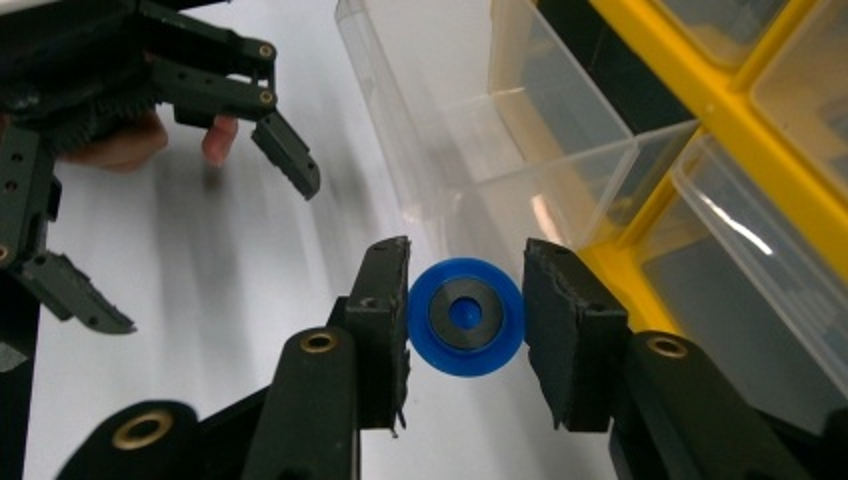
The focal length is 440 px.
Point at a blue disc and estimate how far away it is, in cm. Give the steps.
Position in the image: (467, 303)
Opposite edges: (466, 259), (466, 375)
Span in the image = 375 - 259 = 116 px
Actual span ≈ 2.3 cm
Depth = focal length × actual span / span in the image = 440 × 2.3 / 116 = 8.7 cm
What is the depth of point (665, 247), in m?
0.186
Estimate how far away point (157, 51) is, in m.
0.185
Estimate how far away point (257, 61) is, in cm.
19.6
